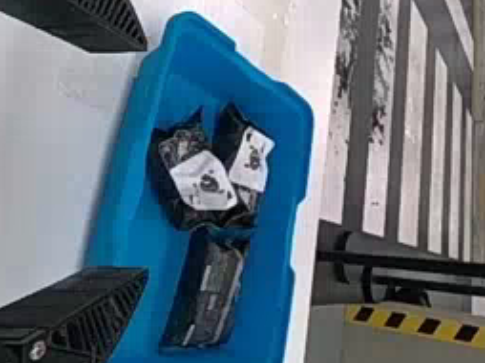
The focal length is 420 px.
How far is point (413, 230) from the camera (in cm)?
371.8
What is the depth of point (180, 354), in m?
0.408
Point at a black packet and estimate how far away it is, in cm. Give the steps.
Location: (203, 312)
Edge pixels: (193, 347), (223, 240)
Size in pixels = sqrt((223 - 193)**2 + (347 - 240)**2) = 111 px
Real size ~ 10.8 cm
Depth = focal length * real size / size in pixels = 420 * 10.8 / 111 = 40.9 cm
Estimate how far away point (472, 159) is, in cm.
644.5
